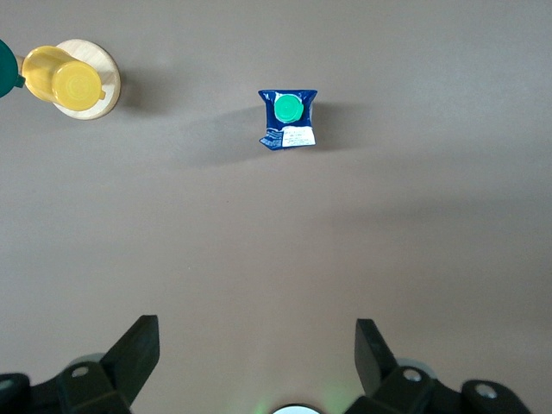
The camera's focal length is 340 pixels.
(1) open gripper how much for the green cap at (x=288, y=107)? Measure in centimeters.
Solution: 3.4 centimeters
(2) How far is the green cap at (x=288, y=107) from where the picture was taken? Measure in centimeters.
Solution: 39.0 centimeters
